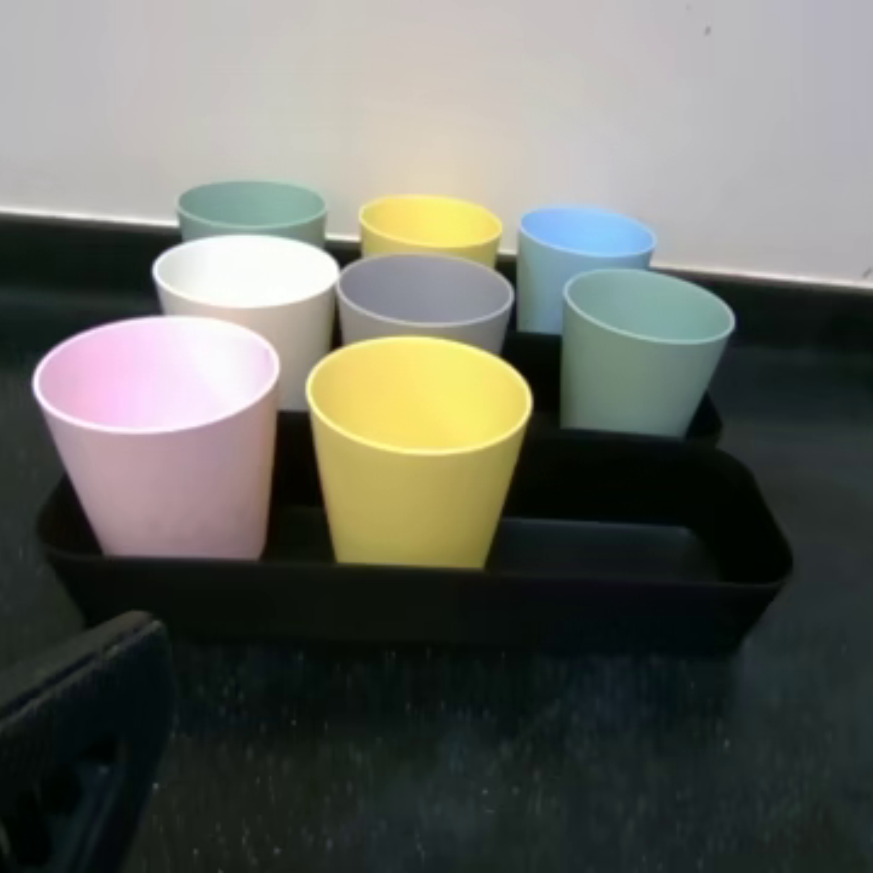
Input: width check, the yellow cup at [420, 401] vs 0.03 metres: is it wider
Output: yep
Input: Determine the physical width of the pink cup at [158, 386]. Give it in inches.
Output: Something like 2.6 inches.
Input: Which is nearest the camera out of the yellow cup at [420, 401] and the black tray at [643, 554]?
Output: The yellow cup is in front.
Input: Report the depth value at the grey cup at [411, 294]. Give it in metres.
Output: Looks like 0.361 metres.
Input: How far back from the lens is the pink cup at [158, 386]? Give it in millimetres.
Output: The camera is 283 millimetres from the pink cup at [158, 386].
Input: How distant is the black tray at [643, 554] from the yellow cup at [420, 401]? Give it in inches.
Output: Approximately 4.8 inches.
